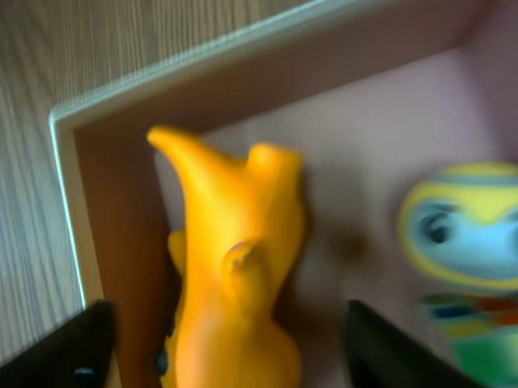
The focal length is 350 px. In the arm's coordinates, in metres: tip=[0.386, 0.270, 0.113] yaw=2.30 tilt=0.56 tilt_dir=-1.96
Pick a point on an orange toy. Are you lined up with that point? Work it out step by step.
Orange toy: pixel (232, 350)
Going straight down, the gripper lands at: (259, 282)
Error right in the image ≈ -0.012 m
Error up in the image ≈ -0.030 m
Image right, in the arm's axes = (cos(yaw), sin(yaw)) = (cos(2.30), sin(2.30)) = (-0.666, 0.746)
Image up, in the arm's axes = (-sin(yaw), cos(yaw)) = (-0.746, -0.666)
Move = error right × image right + error up × image up = -0.012 × (-0.666, 0.746) + (-0.030) × (-0.746, -0.666) = (0.030, 0.011) m
New position = tip + move = (0.386, 0.270) + (0.030, 0.011) = (0.416, 0.281) m
Length of the move = √(0.030² + 0.011²) = 0.032 m
Lined up (within 0.02 m)? 0.032 ≥ 0.02, so no
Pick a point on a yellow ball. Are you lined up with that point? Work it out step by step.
Yellow ball: pixel (484, 227)
Going straight down, the gripper lands at: (259, 282)
Error right in the image ≈ 0.086 m
Error up in the image ≈ 0.025 m
Image right, in the arm's axes = (cos(yaw), sin(yaw)) = (cos(2.30), sin(2.30)) = (-0.666, 0.746)
Image up, in the arm's axes = (-sin(yaw), cos(yaw)) = (-0.746, -0.666)
Move = error right × image right + error up × image up = 0.086 × (-0.666, 0.746) + 0.025 × (-0.746, -0.666) = (-0.076, 0.048) m
New position = tip + move = (0.386, 0.270) + (-0.076, 0.048) = (0.310, 0.318) m
Length of the move = √((-0.076)² + 0.048²) = 0.090 m
Lined up (within 0.02 m)? 0.090 ≥ 0.02, so no
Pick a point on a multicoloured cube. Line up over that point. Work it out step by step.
Multicoloured cube: pixel (503, 335)
Going straight down, the gripper lands at: (259, 282)
Error right in the image ≈ 0.091 m
Error up in the image ≈ -0.015 m
Image right, in the arm's axes = (cos(yaw), sin(yaw)) = (cos(2.30), sin(2.30)) = (-0.666, 0.746)
Image up, in the arm's axes = (-sin(yaw), cos(yaw)) = (-0.746, -0.666)
Move = error right × image right + error up × image up = 0.091 × (-0.666, 0.746) + (-0.015) × (-0.746, -0.666) = (-0.049, 0.078) m
New position = tip + move = (0.386, 0.270) + (-0.049, 0.078) = (0.337, 0.348) m
Length of the move = √((-0.049)² + 0.078²) = 0.092 m
Already lined up (within 0.02 m)? 0.092 ≥ 0.02, so no
